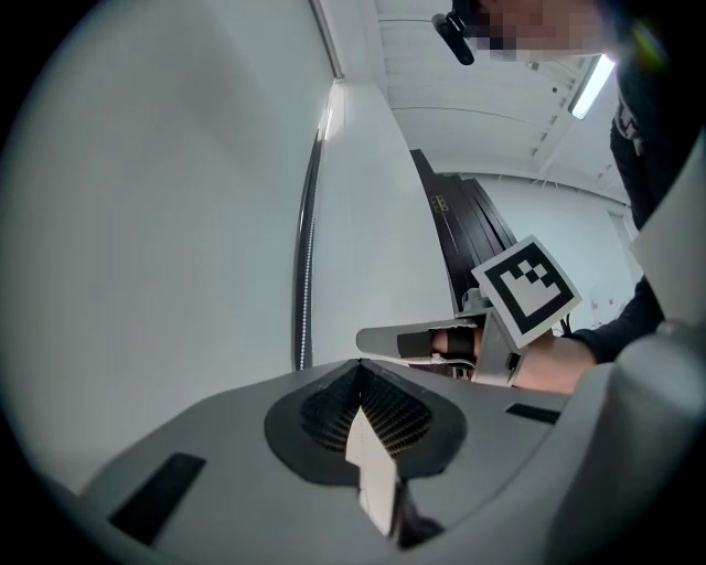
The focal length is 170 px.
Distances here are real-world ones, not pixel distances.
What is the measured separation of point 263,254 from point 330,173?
0.301m

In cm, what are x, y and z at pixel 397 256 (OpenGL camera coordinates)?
(7.6, 4.4, -28.9)

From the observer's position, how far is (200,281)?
0.402 ft

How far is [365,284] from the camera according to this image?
290 mm

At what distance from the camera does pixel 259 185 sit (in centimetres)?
20.3

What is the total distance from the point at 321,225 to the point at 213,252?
237 millimetres

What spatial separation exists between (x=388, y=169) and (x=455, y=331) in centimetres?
38.2

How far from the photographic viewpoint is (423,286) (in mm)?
266

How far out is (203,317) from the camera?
0.403ft

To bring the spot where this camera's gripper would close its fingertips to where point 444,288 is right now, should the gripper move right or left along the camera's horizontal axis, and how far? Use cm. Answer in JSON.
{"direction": "right", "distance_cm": 14.0}

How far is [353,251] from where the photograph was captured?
1.021 feet

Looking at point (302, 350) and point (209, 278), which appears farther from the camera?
point (302, 350)

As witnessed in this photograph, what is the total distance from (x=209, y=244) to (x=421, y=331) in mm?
216

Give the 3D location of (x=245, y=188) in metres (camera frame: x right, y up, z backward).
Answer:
(-0.142, 0.122, -0.177)

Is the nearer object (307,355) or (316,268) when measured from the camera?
(307,355)

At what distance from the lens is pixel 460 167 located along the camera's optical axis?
1.354 m

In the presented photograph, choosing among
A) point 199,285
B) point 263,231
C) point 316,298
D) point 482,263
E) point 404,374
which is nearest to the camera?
point 404,374

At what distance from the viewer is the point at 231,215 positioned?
159 millimetres

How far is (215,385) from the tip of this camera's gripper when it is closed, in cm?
15.4

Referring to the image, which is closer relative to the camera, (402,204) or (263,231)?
(263,231)

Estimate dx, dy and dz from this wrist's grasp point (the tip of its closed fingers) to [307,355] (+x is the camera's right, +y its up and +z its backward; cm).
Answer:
(-8.9, -7.3, -15.3)

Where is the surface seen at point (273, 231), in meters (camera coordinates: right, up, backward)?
(-0.127, 0.078, -0.238)

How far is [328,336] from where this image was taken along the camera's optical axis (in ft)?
0.920

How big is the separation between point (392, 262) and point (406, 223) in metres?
0.085

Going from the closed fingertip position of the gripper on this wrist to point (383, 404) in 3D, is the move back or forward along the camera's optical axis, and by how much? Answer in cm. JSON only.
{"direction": "back", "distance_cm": 2.5}

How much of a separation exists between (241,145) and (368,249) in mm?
261

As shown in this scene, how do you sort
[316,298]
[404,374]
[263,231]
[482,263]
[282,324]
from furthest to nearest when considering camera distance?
[482,263] > [316,298] > [282,324] > [263,231] > [404,374]
